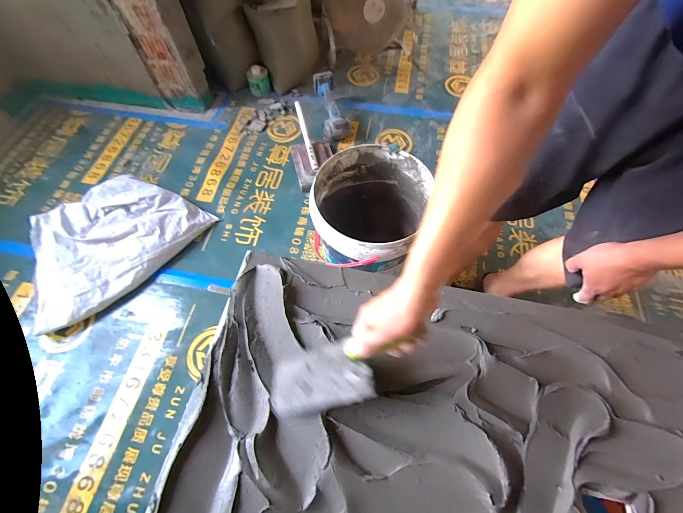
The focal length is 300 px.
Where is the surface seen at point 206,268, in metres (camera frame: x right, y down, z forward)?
(-0.466, 0.042, 1.019)

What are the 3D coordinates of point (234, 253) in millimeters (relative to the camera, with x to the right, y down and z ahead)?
(-377, -9, 1043)

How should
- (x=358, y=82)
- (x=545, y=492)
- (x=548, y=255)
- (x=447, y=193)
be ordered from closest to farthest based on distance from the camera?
1. (x=447, y=193)
2. (x=545, y=492)
3. (x=548, y=255)
4. (x=358, y=82)

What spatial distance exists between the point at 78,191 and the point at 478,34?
2081mm

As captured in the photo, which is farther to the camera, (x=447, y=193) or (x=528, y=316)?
(x=528, y=316)

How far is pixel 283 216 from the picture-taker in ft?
3.64

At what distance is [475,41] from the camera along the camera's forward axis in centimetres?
159.5

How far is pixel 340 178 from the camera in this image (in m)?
0.84

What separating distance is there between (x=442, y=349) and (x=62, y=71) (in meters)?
1.91

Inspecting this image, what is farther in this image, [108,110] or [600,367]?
[108,110]

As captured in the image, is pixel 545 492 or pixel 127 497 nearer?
pixel 545 492

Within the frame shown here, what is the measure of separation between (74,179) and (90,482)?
1043 millimetres

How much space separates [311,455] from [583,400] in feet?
1.52

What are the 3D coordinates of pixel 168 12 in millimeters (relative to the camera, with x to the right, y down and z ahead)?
(-597, -842, 1024)

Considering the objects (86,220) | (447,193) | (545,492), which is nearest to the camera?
(447,193)

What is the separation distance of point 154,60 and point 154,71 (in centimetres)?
6.2

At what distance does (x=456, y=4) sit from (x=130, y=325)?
2.40 metres

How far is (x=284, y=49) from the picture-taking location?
1299mm

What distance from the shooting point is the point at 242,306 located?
0.58m

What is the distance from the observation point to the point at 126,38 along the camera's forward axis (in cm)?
110.5

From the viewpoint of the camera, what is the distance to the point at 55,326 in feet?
2.88

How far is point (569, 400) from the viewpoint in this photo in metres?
0.50

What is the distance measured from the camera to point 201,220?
1.05 metres
